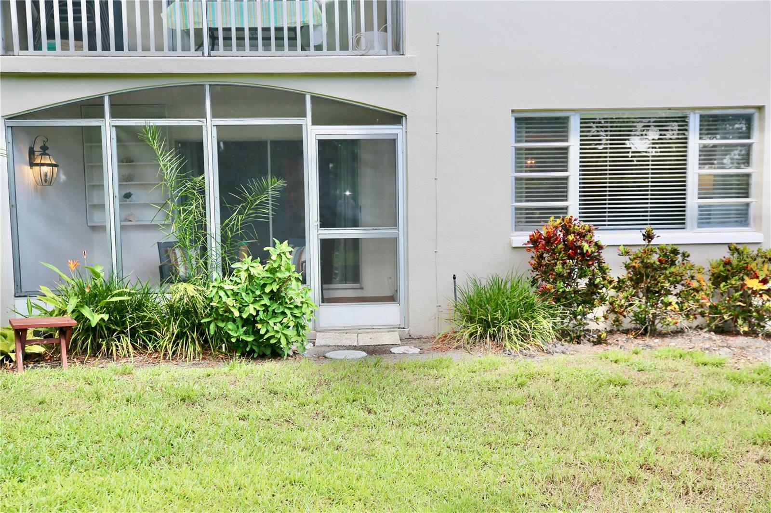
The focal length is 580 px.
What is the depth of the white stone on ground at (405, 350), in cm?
641.8
